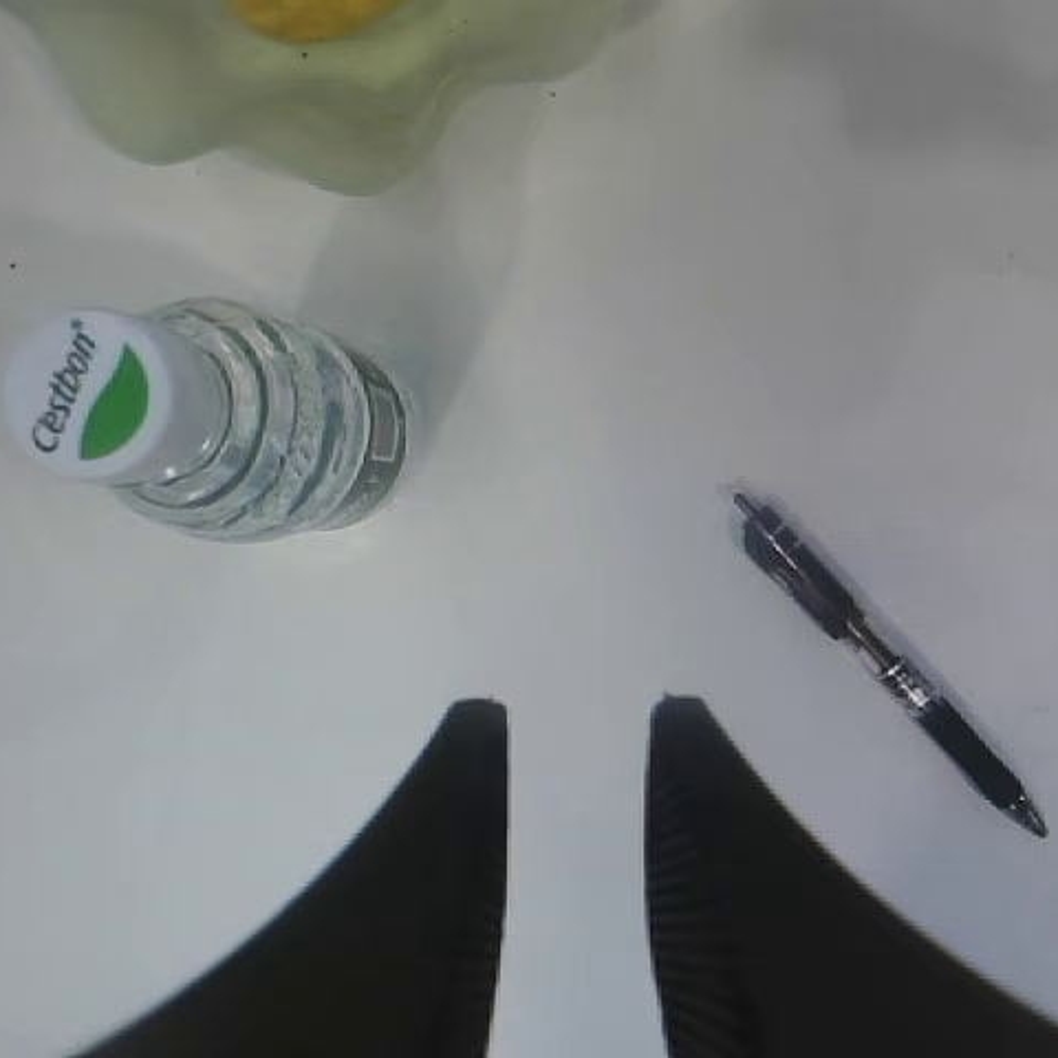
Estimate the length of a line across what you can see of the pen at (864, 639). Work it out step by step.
Physical size ≈ 13.9 cm
Opposite edges: (746, 517), (1045, 825)
Apparent size = √((1045 − 746)² + (825 − 517)²) = 429 px
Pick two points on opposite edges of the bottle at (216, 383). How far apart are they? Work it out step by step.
Physical size ≈ 5.2 cm
Opposite edges: (169, 526), (242, 307)
Apparent size = √((242 − 169)² + (526 − 307)²) = 231 px
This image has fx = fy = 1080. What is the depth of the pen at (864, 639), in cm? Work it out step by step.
Distance from the camera = focal length × physical size / apparent size = 1080 × 13.9 / 429 = 35.0 cm
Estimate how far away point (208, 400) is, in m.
0.206
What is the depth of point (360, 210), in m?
0.371
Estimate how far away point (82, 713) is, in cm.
37.8
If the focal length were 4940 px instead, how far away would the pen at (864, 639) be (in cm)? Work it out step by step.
Distance from the camera = focal length × physical size / apparent size = 4940 × 13.9 / 429 = 160.1 cm
